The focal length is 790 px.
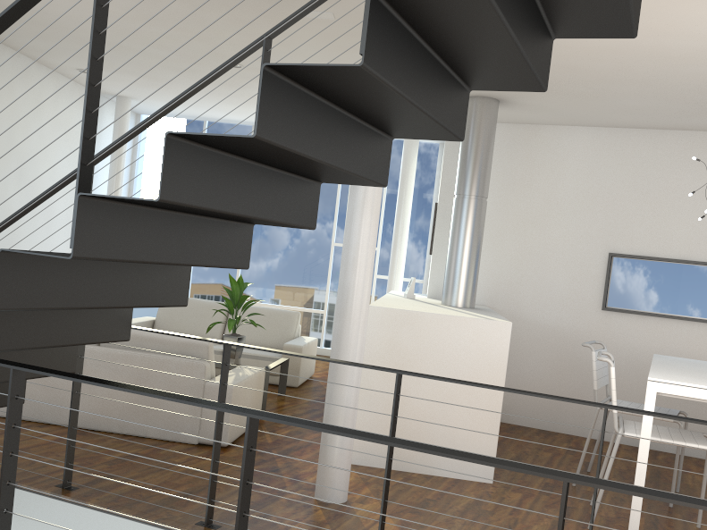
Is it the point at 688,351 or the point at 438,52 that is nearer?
the point at 438,52

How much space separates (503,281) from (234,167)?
3942 millimetres

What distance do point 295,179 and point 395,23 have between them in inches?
31.7

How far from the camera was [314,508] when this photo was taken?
334cm

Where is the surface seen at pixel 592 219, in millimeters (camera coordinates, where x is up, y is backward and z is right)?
(322, -5657, 1693)

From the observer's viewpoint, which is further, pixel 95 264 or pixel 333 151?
pixel 95 264

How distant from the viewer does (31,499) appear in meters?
3.20

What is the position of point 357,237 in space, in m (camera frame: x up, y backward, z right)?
(0.12, -3.44, 0.02)

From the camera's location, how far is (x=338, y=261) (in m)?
8.64

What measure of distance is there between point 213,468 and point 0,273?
3.99 ft

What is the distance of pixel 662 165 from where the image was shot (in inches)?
217

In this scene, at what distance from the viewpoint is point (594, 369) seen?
422cm

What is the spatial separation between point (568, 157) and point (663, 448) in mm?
2133

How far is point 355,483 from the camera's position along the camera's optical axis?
3786 millimetres

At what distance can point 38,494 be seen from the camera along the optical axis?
319 centimetres

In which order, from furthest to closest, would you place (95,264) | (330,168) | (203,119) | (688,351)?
(203,119)
(688,351)
(95,264)
(330,168)

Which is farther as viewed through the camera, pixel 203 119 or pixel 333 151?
pixel 203 119

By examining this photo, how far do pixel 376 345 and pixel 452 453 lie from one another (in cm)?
256

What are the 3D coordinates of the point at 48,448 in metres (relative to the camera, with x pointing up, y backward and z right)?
(-0.89, -3.80, -1.48)

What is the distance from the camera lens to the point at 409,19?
1.92 metres

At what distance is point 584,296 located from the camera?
566 centimetres

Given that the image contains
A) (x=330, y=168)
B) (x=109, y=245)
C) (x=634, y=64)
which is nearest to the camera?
(x=109, y=245)

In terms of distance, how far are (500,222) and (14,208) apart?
3.90 meters
